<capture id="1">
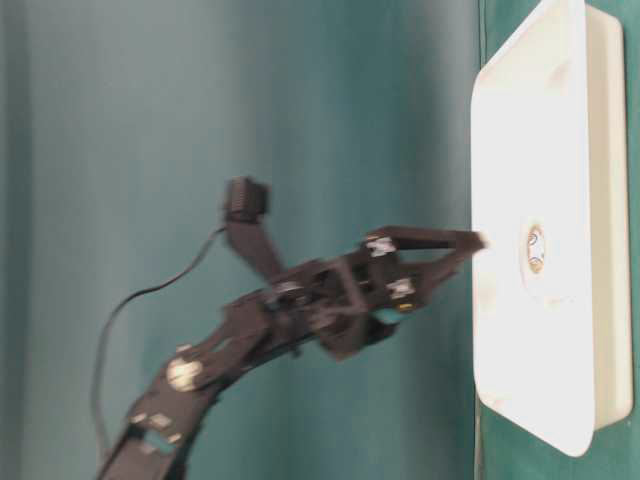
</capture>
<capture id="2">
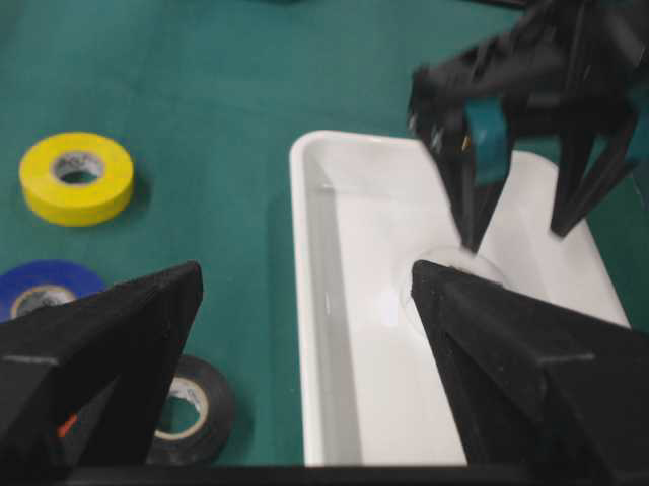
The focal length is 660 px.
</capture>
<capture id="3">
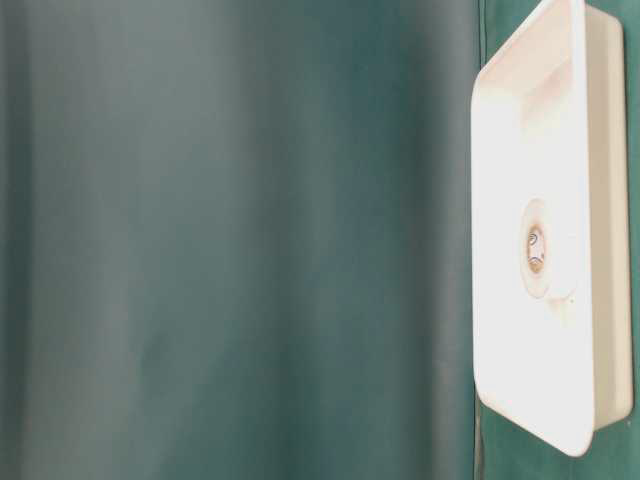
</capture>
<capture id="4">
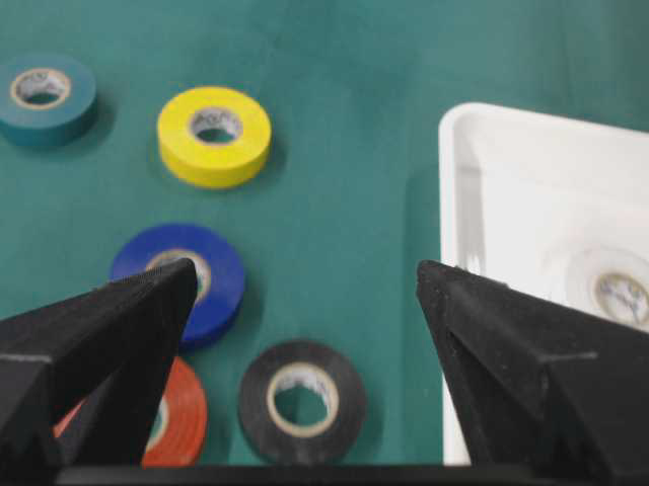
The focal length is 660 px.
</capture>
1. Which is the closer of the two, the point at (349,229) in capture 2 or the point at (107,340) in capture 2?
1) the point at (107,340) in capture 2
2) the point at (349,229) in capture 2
1) the point at (107,340) in capture 2
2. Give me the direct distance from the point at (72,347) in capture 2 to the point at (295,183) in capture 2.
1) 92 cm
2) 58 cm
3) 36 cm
3) 36 cm
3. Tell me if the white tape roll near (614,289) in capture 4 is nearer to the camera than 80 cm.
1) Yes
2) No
1) Yes
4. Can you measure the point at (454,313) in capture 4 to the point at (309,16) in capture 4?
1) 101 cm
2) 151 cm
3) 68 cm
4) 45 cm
4) 45 cm
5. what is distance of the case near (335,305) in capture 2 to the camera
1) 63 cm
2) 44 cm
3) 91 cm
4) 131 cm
2) 44 cm
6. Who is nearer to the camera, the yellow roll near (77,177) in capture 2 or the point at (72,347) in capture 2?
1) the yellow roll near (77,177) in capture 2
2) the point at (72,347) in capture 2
2) the point at (72,347) in capture 2
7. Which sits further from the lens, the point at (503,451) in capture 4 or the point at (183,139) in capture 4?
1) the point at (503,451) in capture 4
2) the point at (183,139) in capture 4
2) the point at (183,139) in capture 4
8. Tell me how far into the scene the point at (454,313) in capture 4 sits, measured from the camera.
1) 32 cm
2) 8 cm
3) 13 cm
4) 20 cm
3) 13 cm
